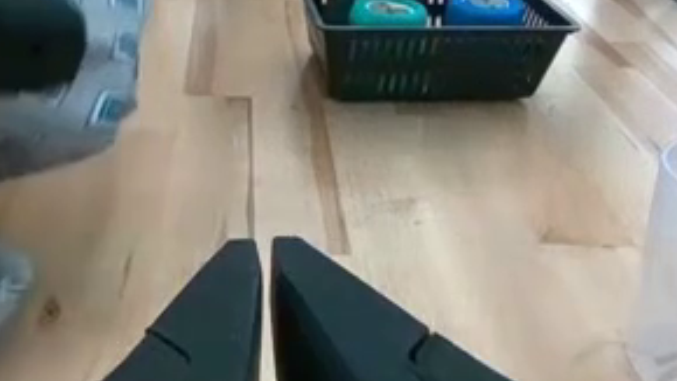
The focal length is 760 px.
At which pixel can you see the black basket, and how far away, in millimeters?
(430, 33), 473 millimeters

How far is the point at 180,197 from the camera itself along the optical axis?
389 millimetres

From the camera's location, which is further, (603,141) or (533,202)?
(603,141)

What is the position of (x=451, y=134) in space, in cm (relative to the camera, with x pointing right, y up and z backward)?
(6.5, 3.4, -47.3)

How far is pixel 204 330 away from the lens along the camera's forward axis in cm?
7.4

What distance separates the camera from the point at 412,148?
17.81 inches

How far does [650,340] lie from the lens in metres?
0.32

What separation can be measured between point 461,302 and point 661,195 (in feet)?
0.30

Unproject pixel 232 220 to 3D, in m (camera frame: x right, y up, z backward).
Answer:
(-0.054, -0.015, -0.378)

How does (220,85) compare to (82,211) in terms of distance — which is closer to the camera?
(82,211)

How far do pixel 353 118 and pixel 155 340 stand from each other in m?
0.41

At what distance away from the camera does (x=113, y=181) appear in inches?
15.52

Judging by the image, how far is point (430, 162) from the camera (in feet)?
1.45

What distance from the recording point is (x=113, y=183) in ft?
1.29

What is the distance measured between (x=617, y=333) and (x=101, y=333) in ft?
0.70

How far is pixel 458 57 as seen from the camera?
1.604 feet

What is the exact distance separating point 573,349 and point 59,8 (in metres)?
0.24

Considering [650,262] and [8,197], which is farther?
[8,197]
